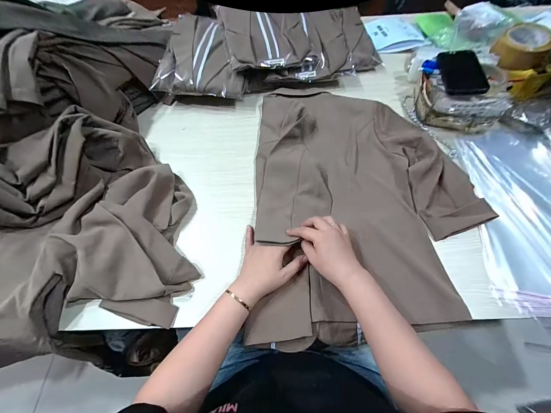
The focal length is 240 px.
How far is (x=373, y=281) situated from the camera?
0.38 m

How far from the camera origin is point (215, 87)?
0.64 m

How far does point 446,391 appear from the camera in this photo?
30.0cm

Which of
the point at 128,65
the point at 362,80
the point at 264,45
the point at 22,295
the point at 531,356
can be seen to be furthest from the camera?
the point at 531,356

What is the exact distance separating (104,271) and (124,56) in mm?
532

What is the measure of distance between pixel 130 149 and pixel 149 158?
1.74 inches

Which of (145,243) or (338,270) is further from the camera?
(145,243)

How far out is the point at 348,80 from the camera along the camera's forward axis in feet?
2.38

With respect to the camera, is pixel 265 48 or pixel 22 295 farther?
pixel 265 48

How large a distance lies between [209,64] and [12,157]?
0.48m

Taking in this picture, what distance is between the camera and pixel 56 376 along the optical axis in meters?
1.06

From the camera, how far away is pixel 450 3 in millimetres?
871

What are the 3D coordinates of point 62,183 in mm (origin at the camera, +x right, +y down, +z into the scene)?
(-431, -46, 482)

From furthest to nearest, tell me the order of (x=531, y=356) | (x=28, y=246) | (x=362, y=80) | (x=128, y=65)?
(x=531, y=356), (x=362, y=80), (x=128, y=65), (x=28, y=246)

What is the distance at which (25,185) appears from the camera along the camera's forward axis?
1.526 feet

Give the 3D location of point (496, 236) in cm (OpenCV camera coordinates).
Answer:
(45.3, 6.1, 49.0)

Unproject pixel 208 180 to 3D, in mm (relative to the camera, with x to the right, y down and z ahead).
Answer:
(-167, -66, 596)

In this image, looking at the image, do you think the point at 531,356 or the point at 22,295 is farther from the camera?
the point at 531,356

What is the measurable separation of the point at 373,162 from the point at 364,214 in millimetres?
148

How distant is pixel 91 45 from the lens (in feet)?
1.80

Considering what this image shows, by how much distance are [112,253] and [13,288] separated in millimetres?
162

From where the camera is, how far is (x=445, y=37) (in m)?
0.71

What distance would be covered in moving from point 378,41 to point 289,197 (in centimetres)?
66.7
